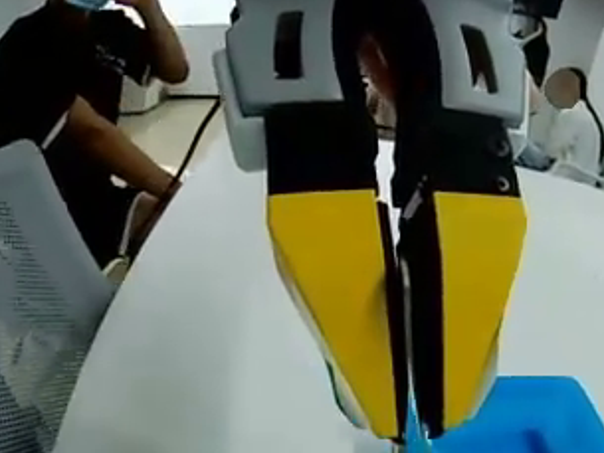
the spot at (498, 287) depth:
73 millimetres
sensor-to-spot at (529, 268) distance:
442 millimetres
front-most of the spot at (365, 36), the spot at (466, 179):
the spot at (466, 179)
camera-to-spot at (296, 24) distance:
98 millimetres
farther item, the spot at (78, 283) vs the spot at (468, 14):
the spot at (78, 283)
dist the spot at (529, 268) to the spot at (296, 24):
448 millimetres
